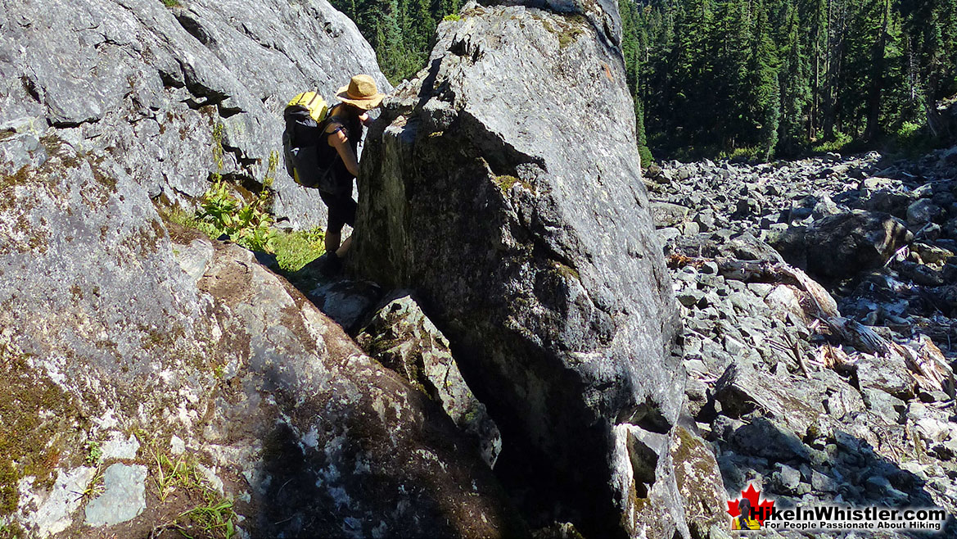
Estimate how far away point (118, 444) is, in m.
3.469
